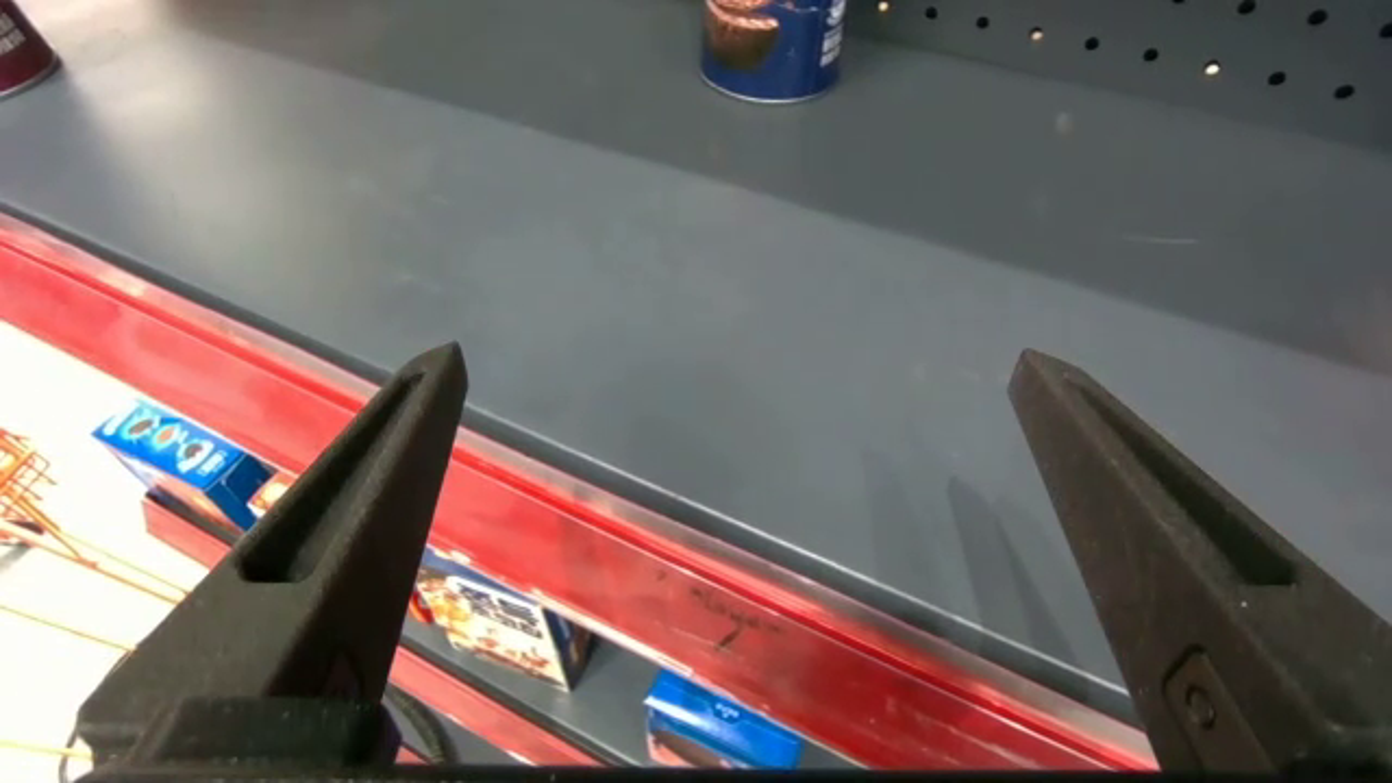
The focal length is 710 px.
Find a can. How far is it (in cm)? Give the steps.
Position in the image: (771, 40)
Opposite edges: (703, 51), (840, 51)
Span in the image = 840 − 703 = 137 px
Actual span ≈ 6.0 cm
Distance = focal length × actual span / span in the image = 710 × 6.0 / 137 = 31.1 cm
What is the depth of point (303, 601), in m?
0.073
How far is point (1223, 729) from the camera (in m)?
0.075
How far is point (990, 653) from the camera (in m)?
0.173
